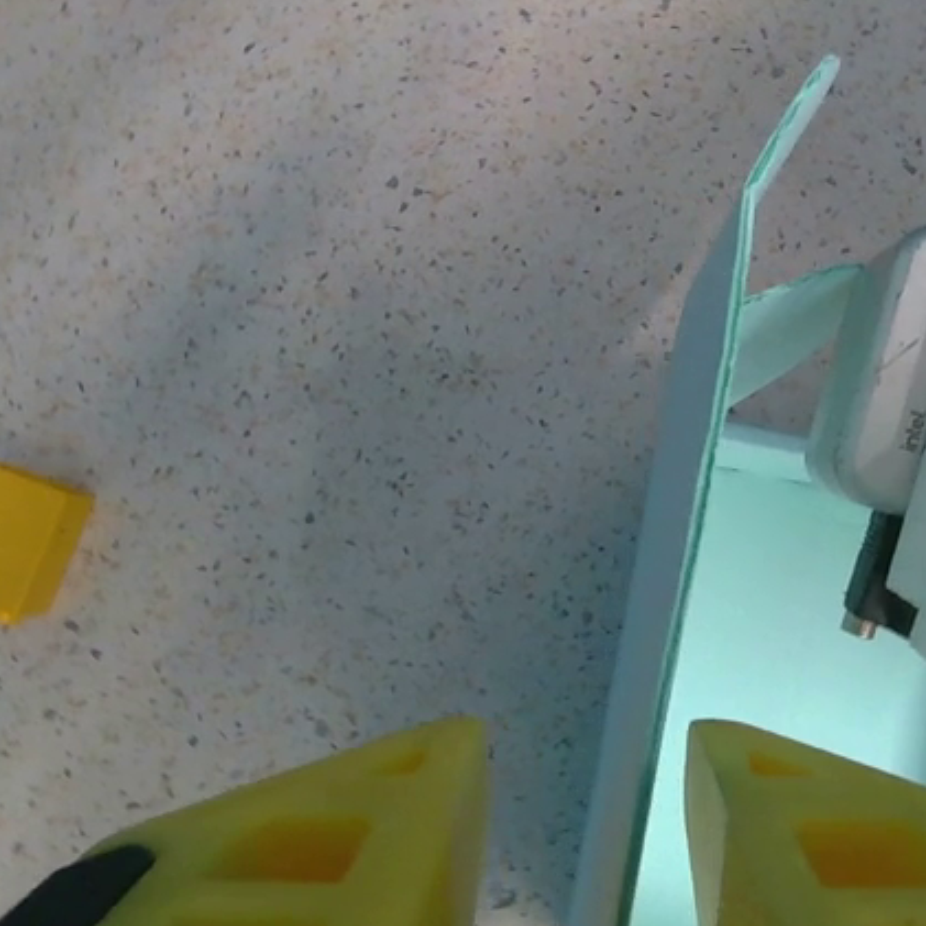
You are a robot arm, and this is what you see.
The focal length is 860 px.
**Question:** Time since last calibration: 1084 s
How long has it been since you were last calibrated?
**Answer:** It has been 1084 seconds since my last calibration.

**Question:** In a straight line, how far is the small squarish yellow block @ (7, 542) from the fingertips, in centimetres?
**Answer:** About 23 cm.

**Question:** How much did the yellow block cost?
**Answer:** I can't tell the block's price from what I see.

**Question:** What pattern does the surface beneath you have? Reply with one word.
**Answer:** Speckled

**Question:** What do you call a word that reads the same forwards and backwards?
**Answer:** A palindrome

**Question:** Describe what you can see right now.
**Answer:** My two yellow gripper fingers are over a pale speckled surface, with a yellow block on the left and, on the right, an open pale turquoise box with a white device and a black connector.

